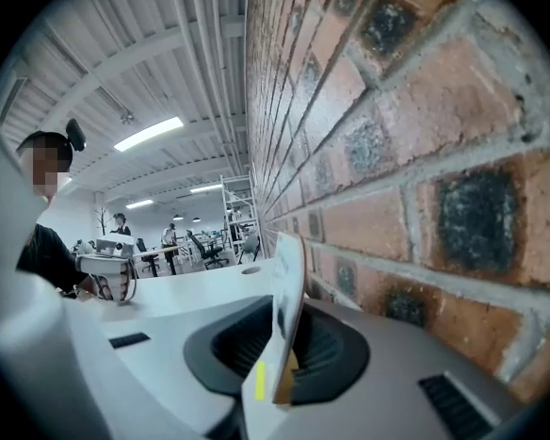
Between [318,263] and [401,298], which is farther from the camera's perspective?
[318,263]

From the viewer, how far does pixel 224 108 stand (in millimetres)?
1653

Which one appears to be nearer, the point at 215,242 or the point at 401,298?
the point at 401,298

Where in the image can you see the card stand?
[288,294]

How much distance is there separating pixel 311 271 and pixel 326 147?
8.36 inches

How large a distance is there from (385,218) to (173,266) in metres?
3.102

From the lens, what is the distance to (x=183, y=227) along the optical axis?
4.029 metres

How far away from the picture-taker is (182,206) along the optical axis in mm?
3970

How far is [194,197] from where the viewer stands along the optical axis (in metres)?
3.991

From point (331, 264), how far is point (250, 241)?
1.385 m

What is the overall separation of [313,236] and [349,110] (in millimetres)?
177

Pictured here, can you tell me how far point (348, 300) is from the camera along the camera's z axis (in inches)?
5.44

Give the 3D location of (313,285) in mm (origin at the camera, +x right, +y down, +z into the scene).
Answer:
(73, 125, 253)

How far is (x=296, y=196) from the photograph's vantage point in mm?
279

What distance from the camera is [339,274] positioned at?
156 millimetres

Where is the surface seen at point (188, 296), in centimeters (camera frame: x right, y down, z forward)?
(-20.0, 17.4, 27.7)

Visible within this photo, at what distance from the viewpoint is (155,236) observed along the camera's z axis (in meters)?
3.971

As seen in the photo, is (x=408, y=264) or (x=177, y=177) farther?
(x=177, y=177)
